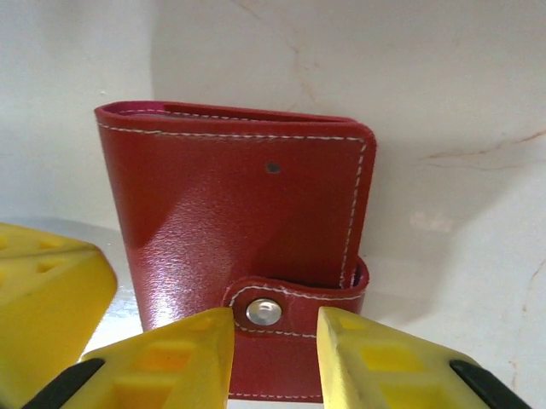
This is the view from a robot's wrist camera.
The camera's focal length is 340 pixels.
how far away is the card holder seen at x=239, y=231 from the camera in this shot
About 3.5 inches

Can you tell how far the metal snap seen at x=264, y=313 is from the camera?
About 3.7 inches

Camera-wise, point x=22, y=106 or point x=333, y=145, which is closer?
Point x=333, y=145

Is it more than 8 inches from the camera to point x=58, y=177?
No

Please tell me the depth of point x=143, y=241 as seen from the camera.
About 3.8 inches

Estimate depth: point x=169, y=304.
About 4.1 inches

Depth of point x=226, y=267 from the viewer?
About 3.7 inches

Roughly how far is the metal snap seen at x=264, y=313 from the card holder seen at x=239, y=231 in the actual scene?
About 1.0 inches

